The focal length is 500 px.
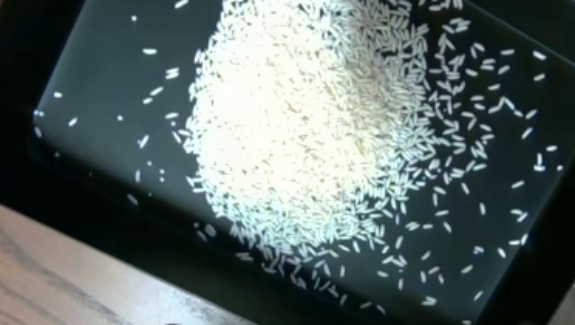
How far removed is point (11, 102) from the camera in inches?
9.59

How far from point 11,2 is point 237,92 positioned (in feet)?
0.321

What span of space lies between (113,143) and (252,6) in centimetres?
9.6

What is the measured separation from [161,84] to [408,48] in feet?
0.401

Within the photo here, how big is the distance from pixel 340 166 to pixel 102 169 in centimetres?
11.9

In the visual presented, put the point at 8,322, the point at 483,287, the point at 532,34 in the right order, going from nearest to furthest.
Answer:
the point at 532,34 → the point at 483,287 → the point at 8,322

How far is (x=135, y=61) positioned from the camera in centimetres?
25.3

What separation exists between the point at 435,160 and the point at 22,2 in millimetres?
197

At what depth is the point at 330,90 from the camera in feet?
0.802

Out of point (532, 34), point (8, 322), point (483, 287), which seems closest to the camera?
point (532, 34)

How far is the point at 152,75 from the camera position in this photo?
253 millimetres

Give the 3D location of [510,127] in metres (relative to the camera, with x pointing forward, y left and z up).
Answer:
(0.245, -0.114, 0.018)

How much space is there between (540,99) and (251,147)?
5.84 inches

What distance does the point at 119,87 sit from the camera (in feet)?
0.838

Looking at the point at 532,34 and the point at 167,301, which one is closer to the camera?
the point at 532,34

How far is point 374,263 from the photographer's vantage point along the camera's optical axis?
0.260 meters

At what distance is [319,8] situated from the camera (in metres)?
0.243

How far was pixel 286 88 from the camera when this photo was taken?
248 mm

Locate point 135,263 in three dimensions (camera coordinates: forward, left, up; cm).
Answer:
(22.9, 6.6, -4.5)

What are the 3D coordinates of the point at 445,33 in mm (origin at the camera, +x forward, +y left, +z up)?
(241, -78, 64)

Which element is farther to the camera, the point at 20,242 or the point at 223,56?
the point at 20,242

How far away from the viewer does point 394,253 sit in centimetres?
25.8
